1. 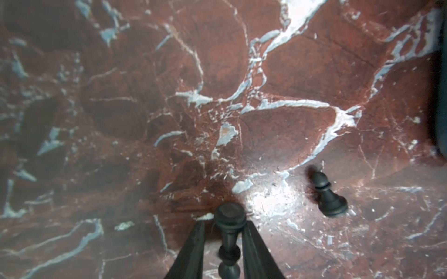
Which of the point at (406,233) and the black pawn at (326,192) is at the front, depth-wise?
The black pawn at (326,192)

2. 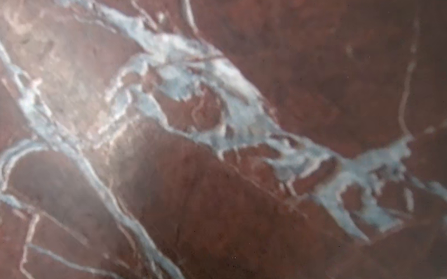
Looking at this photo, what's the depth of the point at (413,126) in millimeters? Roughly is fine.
Roughly 90 millimetres

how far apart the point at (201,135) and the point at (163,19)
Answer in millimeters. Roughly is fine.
Roughly 27 millimetres

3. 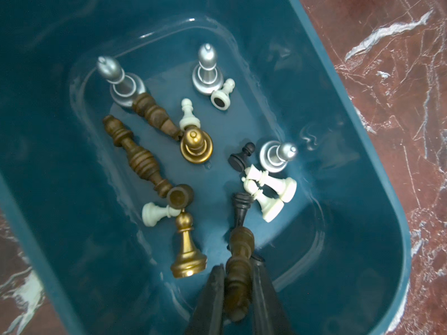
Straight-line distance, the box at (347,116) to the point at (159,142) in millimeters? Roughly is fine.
Roughly 132 millimetres

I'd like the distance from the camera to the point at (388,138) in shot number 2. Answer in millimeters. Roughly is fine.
Roughly 91 millimetres

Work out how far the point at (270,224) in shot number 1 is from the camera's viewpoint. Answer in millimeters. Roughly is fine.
Roughly 102 millimetres

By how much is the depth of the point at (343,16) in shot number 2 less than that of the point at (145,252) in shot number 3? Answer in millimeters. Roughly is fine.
58 millimetres

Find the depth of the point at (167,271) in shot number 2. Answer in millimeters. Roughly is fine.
Roughly 99 millimetres

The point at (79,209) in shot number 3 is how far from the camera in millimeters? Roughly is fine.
Roughly 109 millimetres

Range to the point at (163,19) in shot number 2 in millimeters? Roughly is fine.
Roughly 82 millimetres

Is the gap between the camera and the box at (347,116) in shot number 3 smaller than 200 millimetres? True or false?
True

